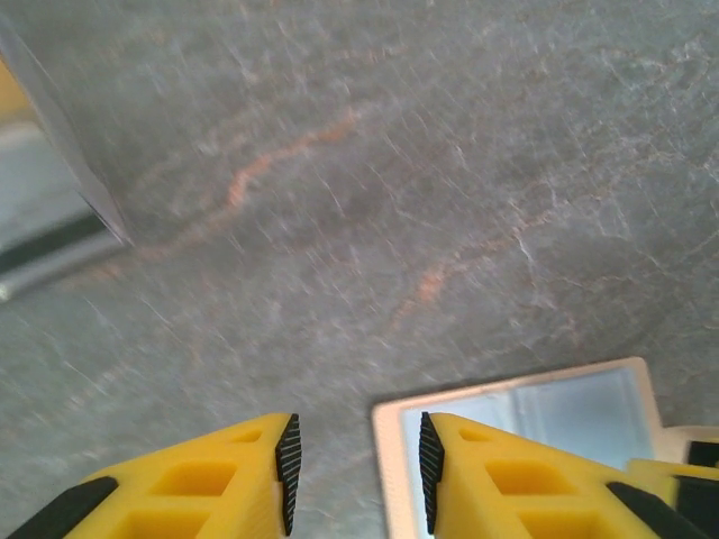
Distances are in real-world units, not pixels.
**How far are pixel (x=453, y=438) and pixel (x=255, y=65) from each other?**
In the real scene, pixel (x=453, y=438) and pixel (x=255, y=65) are separated by 23.2 cm, point to point.

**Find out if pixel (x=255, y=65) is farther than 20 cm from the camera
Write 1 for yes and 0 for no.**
1

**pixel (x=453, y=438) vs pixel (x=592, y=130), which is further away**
Checking pixel (x=453, y=438) against pixel (x=592, y=130), the farther from the camera turns out to be pixel (x=592, y=130).

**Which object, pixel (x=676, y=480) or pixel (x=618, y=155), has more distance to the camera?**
Depth comparison of pixel (x=676, y=480) and pixel (x=618, y=155): the farther is pixel (x=618, y=155).

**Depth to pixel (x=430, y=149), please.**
The depth of pixel (x=430, y=149) is 25.2 cm.

